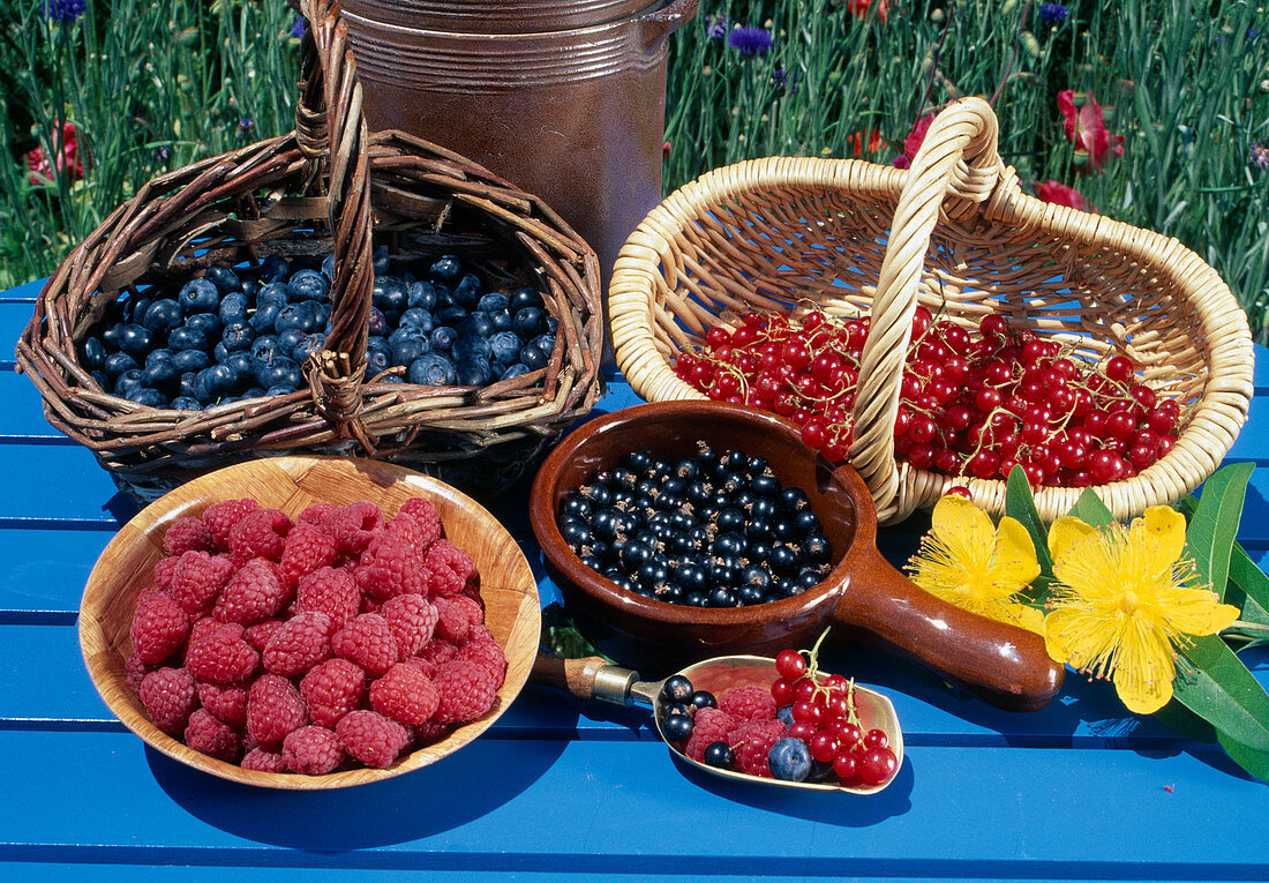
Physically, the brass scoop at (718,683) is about 12.3 cm in length.
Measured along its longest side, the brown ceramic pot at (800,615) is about 18.4 cm.
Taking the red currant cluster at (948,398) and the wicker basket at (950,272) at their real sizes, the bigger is the wicker basket.
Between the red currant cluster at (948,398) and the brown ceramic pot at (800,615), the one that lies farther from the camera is the red currant cluster.
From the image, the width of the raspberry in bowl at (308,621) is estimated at 14.1 cm.
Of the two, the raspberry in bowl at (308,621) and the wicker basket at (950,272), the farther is the wicker basket.
